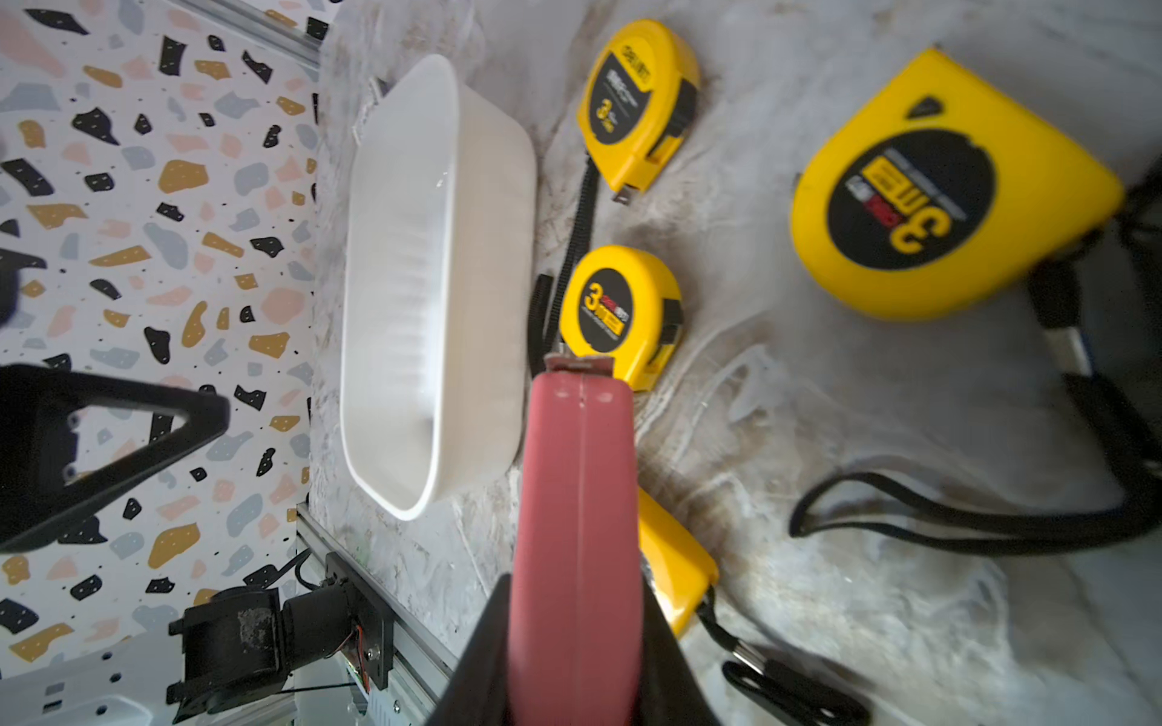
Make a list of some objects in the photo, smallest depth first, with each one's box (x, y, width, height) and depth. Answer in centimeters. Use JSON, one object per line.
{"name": "yellow tape measure", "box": [791, 50, 333, 270], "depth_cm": 10.2}
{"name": "yellow tape measure", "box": [638, 488, 81, 149], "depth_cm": 15.3}
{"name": "yellow tape measure", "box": [577, 20, 123, 181], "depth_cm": 17.0}
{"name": "yellow tape measure", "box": [560, 246, 124, 145], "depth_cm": 17.2}
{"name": "white plastic container", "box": [340, 55, 196, 465], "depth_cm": 33.7}

